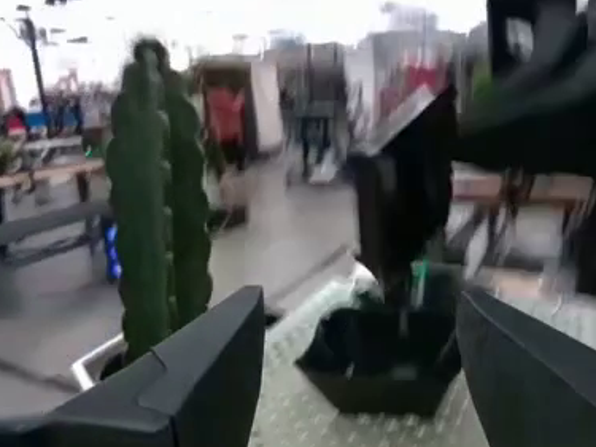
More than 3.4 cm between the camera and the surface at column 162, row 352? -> yes
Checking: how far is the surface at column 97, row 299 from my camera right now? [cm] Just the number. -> 330.7
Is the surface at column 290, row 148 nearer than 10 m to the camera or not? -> yes
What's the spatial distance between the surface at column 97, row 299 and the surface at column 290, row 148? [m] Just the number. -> 2.842
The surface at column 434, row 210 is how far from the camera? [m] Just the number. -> 0.191
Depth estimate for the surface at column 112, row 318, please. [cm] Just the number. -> 300.7
